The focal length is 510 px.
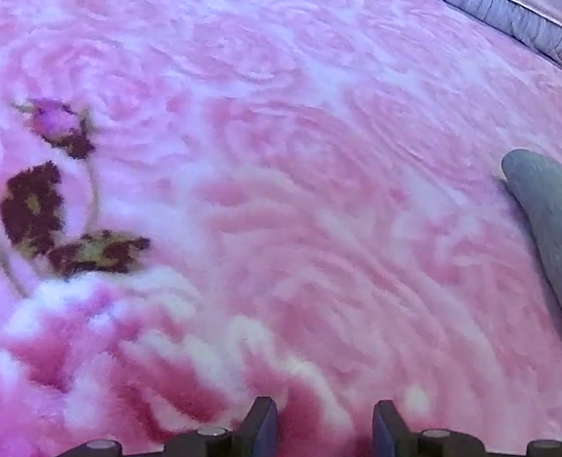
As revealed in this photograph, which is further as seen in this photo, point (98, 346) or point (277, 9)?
point (277, 9)

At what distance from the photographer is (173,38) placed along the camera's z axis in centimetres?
34.9

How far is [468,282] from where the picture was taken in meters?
0.251

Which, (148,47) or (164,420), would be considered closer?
(164,420)

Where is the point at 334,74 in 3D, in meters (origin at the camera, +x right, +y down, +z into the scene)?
(0.040, -0.123, 0.391)

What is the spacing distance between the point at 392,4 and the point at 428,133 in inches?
12.67

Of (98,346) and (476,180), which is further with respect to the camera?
(476,180)

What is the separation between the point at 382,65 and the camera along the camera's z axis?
0.439 meters

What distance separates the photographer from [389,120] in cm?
35.9

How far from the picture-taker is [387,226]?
26.5 centimetres

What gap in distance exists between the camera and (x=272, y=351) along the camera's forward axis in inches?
7.07

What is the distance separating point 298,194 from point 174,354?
0.395ft

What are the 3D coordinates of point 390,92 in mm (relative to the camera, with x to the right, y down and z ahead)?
(87, -113, 401)

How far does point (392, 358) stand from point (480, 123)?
301 millimetres

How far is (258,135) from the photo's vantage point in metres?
0.288

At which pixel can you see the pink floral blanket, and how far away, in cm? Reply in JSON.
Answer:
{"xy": [273, 129], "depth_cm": 29.8}

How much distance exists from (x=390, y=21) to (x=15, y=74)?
0.426 m

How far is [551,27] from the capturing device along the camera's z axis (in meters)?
0.696
